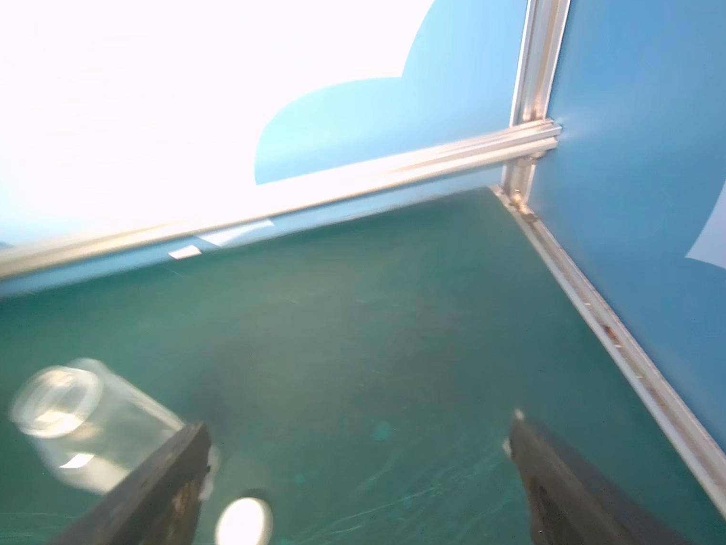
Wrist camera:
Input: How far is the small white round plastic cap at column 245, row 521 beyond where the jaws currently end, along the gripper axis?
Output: It's 9.3 centimetres.
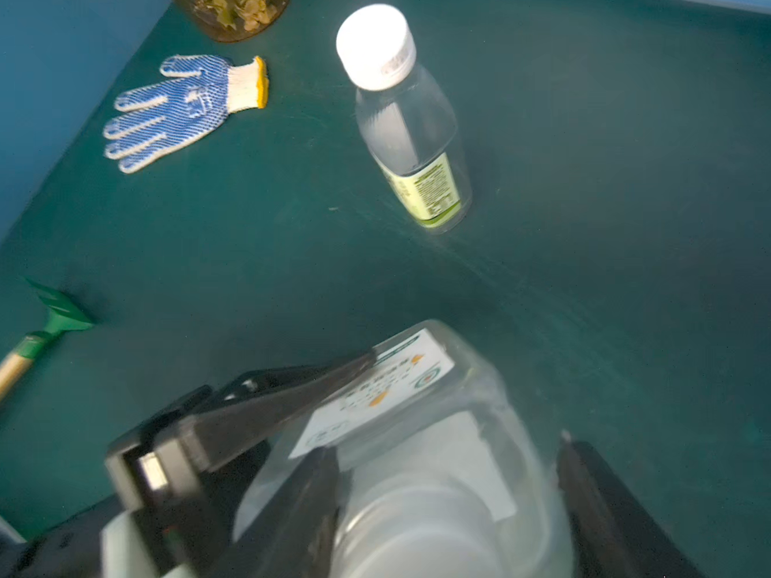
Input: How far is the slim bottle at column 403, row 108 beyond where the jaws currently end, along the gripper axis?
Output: It's 18.6 centimetres.
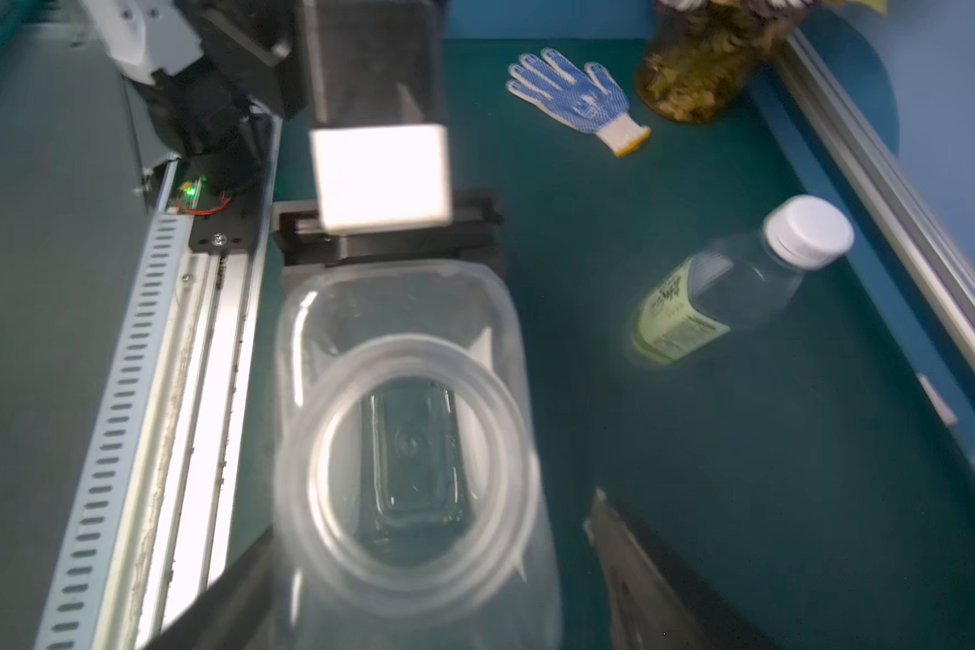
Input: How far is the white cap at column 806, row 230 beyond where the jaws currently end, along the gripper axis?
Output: It's 17.2 centimetres.
